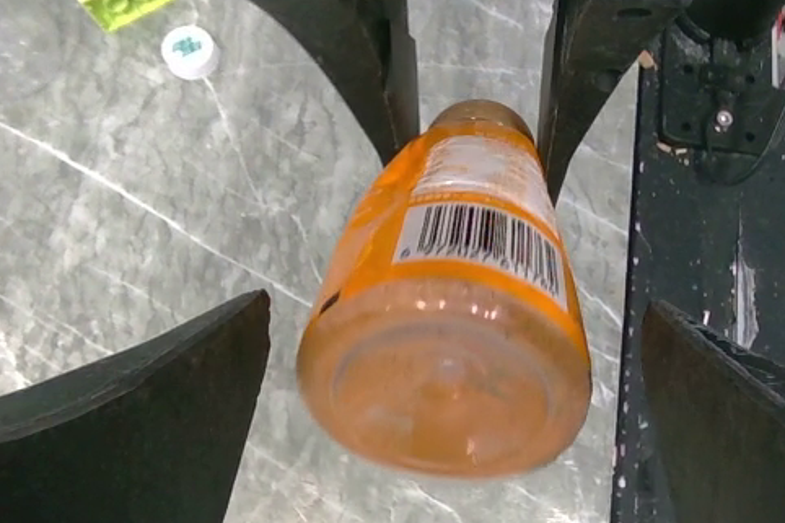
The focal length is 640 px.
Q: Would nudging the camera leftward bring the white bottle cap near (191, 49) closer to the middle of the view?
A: yes
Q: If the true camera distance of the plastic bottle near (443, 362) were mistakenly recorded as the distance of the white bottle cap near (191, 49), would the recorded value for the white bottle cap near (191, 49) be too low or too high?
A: too low
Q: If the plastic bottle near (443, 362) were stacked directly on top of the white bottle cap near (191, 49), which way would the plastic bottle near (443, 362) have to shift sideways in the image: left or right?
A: left
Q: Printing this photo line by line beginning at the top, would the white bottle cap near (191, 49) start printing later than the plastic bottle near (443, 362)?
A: no
